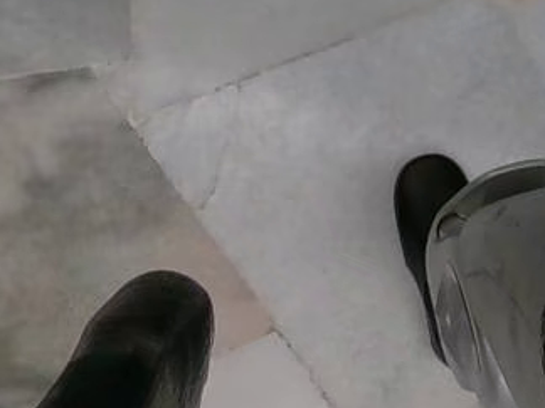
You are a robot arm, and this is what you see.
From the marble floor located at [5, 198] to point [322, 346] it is 32.8 centimetres.
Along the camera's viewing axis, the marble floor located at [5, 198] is 66.5 centimetres out.
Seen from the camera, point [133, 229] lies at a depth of 64.7 centimetres.
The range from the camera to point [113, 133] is 64.4 centimetres.
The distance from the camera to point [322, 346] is 62.6 centimetres.
